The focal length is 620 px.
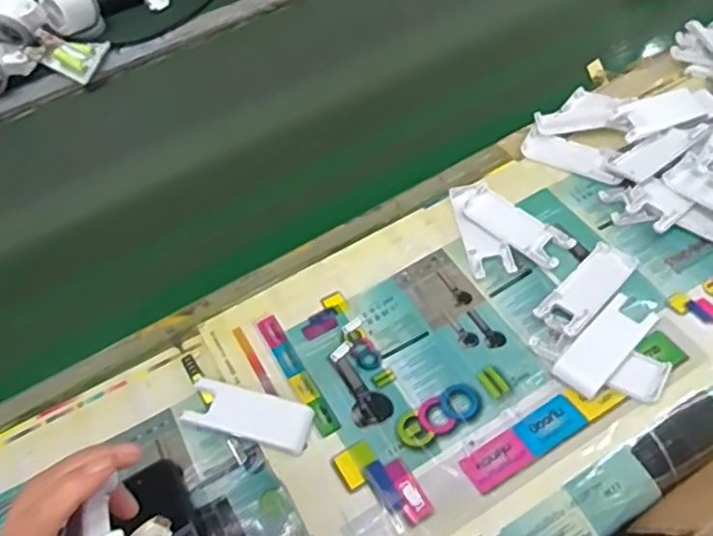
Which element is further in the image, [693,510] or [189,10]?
[189,10]

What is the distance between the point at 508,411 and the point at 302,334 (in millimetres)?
189

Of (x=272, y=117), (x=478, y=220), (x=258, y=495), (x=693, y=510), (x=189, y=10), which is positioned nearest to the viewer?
(x=693, y=510)

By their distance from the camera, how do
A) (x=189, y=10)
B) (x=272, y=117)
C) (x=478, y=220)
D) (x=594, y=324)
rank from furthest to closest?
(x=189, y=10) > (x=272, y=117) > (x=478, y=220) > (x=594, y=324)

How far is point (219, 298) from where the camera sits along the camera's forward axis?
0.60 m

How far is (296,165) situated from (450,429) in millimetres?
350

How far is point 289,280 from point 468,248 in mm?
173

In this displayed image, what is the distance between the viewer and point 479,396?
51.3cm

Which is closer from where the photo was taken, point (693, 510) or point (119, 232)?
point (693, 510)

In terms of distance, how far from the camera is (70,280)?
638mm

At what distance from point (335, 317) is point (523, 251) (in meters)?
0.18

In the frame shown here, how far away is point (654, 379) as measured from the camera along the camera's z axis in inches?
19.58

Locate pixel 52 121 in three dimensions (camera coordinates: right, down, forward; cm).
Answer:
(-37.6, -18.1, 77.2)

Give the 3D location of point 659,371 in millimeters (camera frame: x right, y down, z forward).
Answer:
(243, 83, 501)

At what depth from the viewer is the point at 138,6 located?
896 mm

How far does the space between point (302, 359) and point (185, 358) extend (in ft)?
0.34

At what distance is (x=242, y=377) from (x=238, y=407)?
1.36 inches

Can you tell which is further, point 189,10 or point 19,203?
point 189,10

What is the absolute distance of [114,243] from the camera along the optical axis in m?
0.66

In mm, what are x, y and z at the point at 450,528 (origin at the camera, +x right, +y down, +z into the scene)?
(68, 189, 453)

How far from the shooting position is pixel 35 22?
32.41 inches

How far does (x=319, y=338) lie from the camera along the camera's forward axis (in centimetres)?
55.7

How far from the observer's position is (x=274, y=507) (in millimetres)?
470
